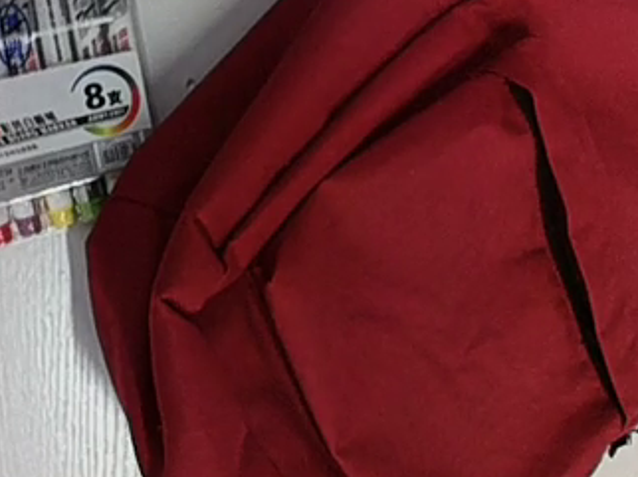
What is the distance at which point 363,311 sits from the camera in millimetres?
270

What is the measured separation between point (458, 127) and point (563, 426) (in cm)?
18.9

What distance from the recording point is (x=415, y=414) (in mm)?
300

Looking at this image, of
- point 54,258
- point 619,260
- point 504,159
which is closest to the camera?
point 54,258

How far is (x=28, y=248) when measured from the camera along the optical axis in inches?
9.52

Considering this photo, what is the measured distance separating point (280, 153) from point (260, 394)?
0.090 m

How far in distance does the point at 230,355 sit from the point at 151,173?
0.070 meters

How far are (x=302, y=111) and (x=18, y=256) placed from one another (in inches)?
4.75

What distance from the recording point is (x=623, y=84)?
0.340 metres

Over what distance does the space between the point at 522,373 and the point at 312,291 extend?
0.148 meters

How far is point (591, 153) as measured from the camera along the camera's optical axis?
312 mm

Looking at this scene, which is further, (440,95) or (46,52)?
(440,95)

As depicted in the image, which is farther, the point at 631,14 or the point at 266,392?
the point at 631,14

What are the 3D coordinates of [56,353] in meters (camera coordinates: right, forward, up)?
(-0.105, 0.256, -0.047)

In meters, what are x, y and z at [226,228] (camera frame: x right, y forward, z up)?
(-0.030, 0.215, 0.003)

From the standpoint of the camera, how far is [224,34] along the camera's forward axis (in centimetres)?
25.9

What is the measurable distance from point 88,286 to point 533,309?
0.217 meters

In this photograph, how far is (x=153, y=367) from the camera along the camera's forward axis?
207 mm

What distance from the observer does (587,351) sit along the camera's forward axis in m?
0.354

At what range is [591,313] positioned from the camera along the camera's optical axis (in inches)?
13.76

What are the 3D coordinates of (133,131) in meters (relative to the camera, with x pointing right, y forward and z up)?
(-0.068, 0.238, 0.039)

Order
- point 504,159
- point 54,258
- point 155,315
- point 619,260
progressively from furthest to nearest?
point 619,260, point 504,159, point 54,258, point 155,315

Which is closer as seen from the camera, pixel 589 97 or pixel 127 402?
pixel 127 402
